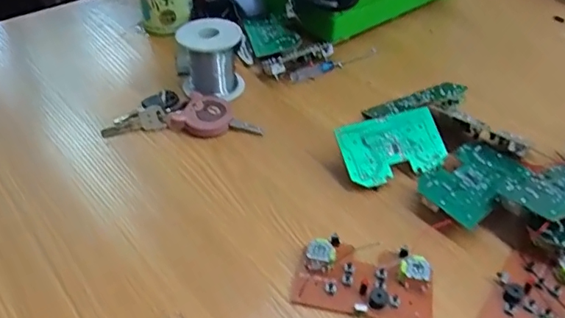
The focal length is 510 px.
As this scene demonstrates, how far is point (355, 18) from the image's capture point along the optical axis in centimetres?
58.8

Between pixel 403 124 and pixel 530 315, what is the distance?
0.595ft

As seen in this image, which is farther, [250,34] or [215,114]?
[250,34]

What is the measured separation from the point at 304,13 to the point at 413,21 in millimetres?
174

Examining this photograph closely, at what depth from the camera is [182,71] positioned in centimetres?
54.5

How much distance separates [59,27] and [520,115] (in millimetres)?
559

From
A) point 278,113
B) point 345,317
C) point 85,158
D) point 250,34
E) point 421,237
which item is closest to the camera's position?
point 345,317

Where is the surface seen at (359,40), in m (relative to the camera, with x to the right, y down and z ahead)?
(0.093, -0.143, 0.613)

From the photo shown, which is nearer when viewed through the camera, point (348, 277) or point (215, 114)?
point (348, 277)

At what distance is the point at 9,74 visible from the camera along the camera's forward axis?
607 mm

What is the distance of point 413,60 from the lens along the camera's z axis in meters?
0.585

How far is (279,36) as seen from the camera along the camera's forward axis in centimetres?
58.2

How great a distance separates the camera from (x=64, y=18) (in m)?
0.662

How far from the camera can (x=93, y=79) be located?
657 mm

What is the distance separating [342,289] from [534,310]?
123mm

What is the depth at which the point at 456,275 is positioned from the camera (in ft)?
1.158

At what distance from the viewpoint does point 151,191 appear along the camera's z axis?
0.428 m

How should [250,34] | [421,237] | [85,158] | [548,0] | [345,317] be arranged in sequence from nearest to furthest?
[345,317] → [421,237] → [85,158] → [250,34] → [548,0]

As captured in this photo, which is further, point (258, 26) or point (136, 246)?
point (258, 26)

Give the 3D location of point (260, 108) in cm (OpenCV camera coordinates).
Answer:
(-2.2, -5.0, 50.7)

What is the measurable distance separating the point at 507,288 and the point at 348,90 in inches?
10.29

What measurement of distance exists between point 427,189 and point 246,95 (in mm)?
220

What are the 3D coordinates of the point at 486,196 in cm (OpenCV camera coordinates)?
(15.6, 2.9, 38.9)
